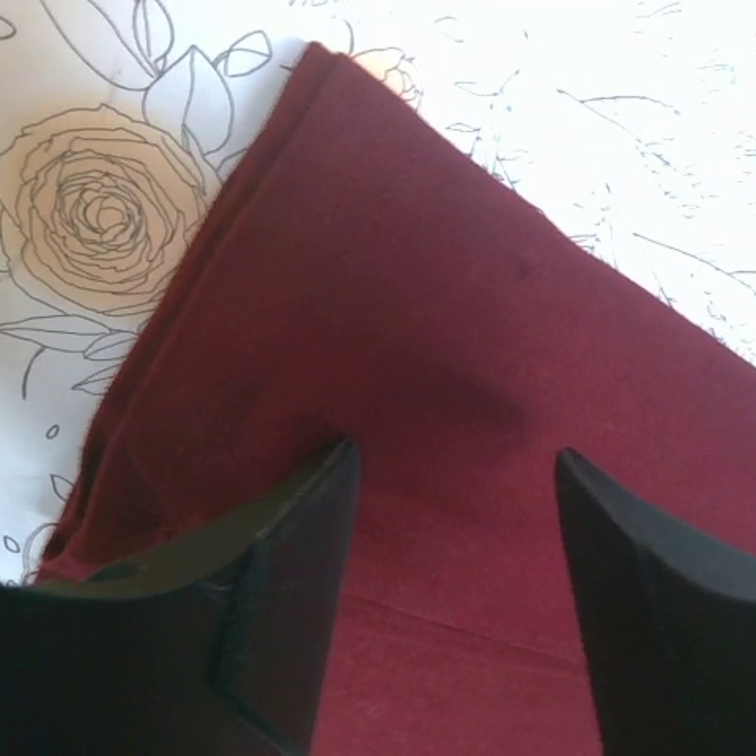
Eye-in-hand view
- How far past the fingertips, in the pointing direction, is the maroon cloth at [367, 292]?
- 2.1 centimeters
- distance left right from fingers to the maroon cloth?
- left by 1.8 centimeters
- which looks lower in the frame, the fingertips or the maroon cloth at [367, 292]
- the fingertips
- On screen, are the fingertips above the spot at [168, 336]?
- no
